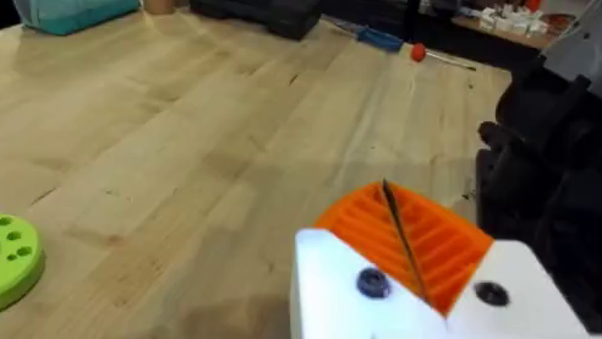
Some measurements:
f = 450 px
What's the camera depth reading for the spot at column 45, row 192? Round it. Around 39cm
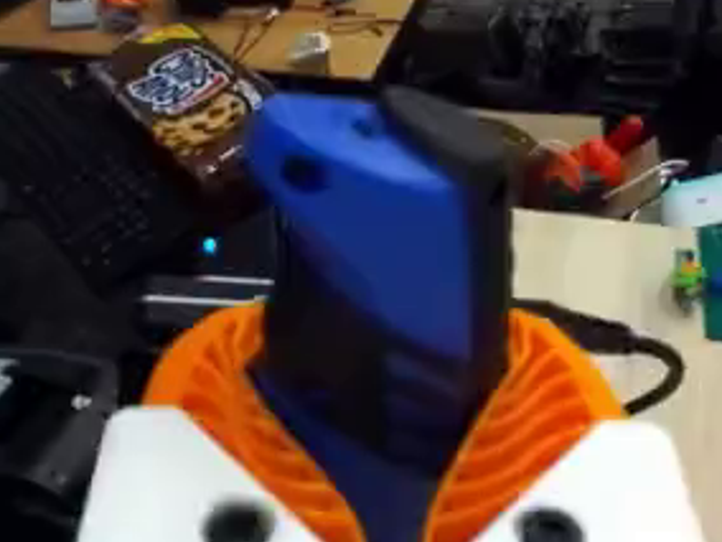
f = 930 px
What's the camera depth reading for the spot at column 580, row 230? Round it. Around 86cm
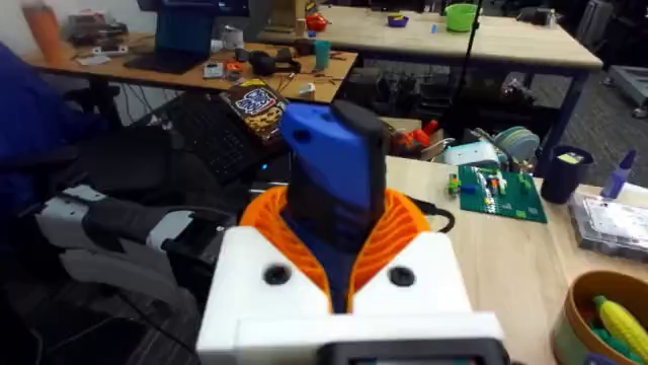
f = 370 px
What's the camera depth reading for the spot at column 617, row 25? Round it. Around 412cm
